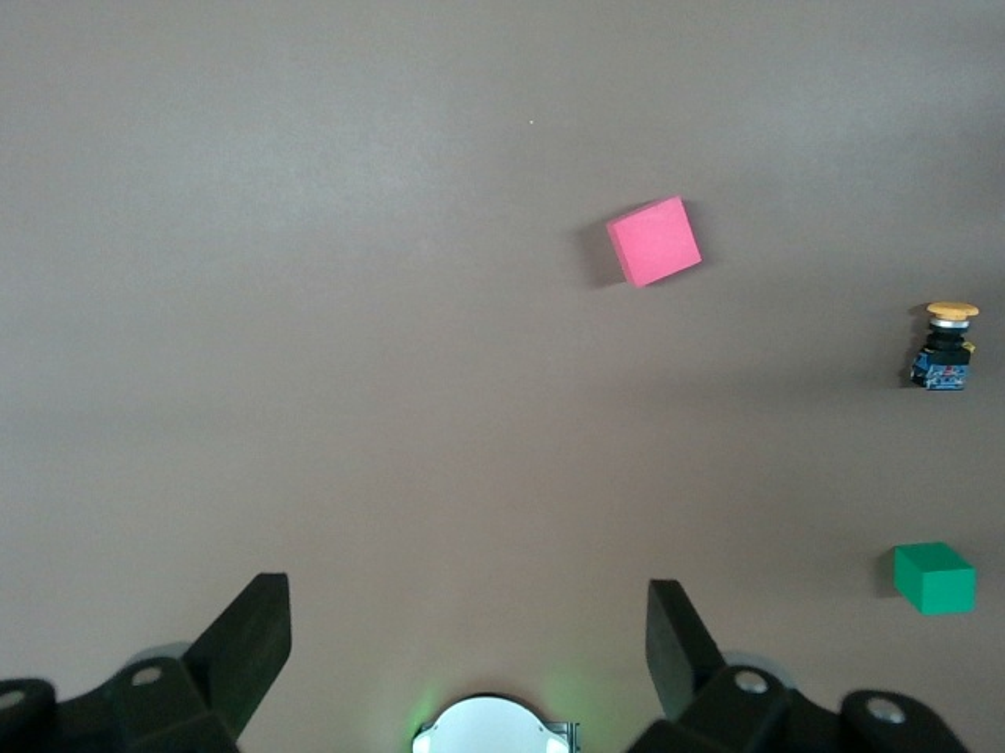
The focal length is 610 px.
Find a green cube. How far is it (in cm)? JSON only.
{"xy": [933, 576], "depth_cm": 59.4}
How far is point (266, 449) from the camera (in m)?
0.65
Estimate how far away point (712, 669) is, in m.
0.11
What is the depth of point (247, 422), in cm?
64.6
